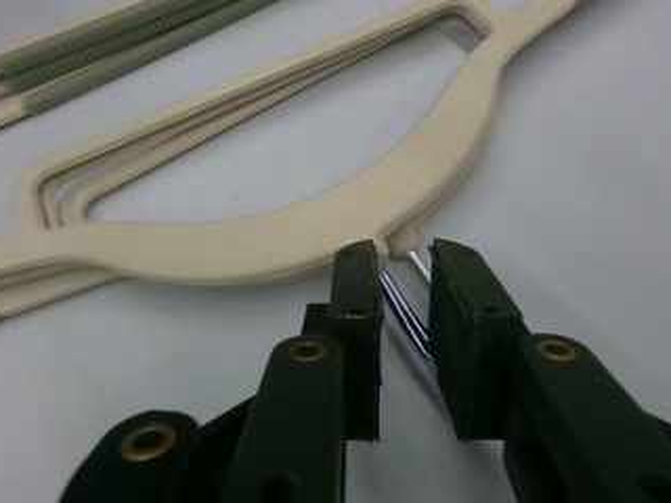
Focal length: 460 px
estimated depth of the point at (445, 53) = 15.2 cm
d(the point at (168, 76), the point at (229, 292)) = 8.9 cm
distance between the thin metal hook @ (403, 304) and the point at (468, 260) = 1.8 cm
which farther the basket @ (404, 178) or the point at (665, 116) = basket not found
